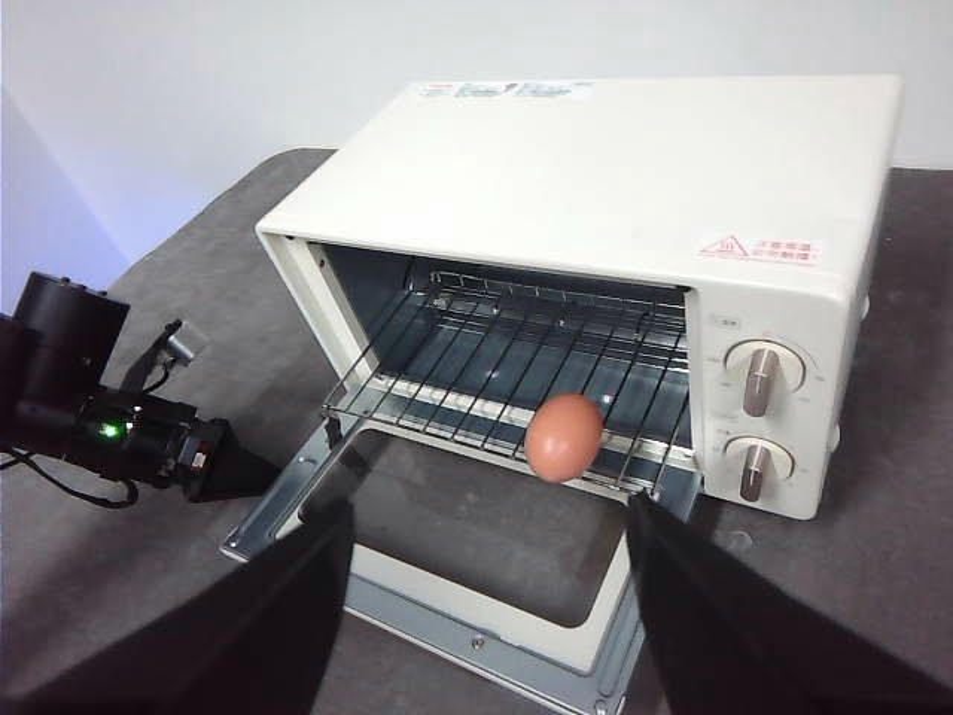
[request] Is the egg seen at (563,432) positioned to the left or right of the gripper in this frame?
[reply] Right!
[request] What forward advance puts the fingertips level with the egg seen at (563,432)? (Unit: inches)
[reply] Looks like 11 inches.
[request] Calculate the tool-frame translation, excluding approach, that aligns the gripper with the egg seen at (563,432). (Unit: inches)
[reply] Shift 2 inches to the right and 5 inches down.
